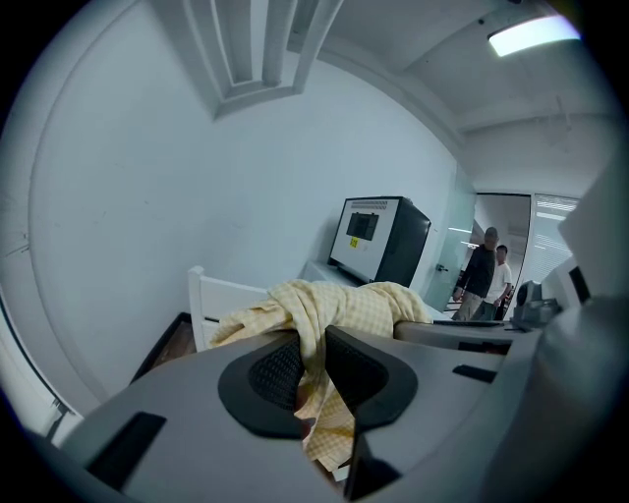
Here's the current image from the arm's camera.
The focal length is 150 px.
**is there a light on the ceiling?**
yes

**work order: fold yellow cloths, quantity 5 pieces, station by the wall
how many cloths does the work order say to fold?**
5 pieces

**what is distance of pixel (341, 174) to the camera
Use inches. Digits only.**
40.2

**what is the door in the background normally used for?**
it's used for going in and out of the room.

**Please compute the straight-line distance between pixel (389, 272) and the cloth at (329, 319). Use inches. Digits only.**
26.4

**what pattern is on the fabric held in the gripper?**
checkered

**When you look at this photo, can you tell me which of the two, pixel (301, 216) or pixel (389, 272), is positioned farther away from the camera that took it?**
pixel (301, 216)

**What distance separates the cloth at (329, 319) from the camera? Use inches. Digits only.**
3.9

